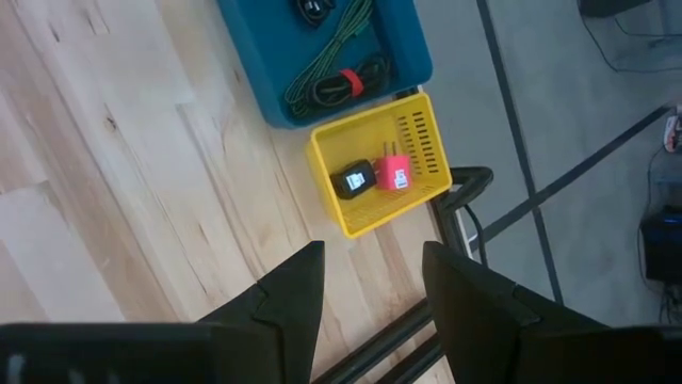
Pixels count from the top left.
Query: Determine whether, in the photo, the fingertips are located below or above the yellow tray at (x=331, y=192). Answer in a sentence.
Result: The fingertips appear below the yellow tray at (x=331, y=192) in the photo.
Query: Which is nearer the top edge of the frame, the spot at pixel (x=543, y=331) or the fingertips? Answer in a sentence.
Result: The fingertips are closer to the top edge than the spot at pixel (x=543, y=331).
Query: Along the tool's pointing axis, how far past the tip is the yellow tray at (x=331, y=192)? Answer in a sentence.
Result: The forward offset of the yellow tray at (x=331, y=192) from the gripper's fingertips along the approach axis is 216mm.
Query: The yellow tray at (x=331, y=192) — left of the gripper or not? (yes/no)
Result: yes
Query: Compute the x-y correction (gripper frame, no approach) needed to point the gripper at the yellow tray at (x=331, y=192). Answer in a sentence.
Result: To center the yellow tray at (x=331, y=192) on the tool axis, the gripper moves 23mm left and 59mm down.
